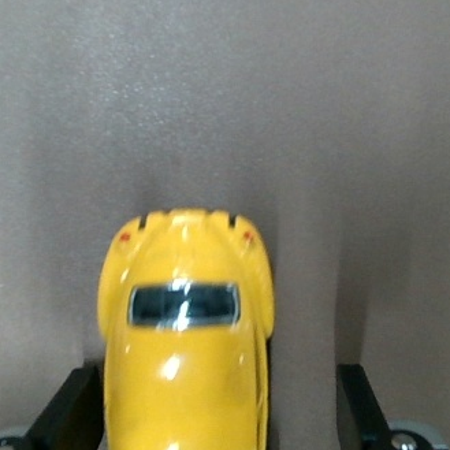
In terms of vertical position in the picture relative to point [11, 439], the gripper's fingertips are further up.
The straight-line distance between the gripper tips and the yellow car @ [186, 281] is 5 cm.
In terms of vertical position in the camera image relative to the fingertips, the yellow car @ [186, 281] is further up.
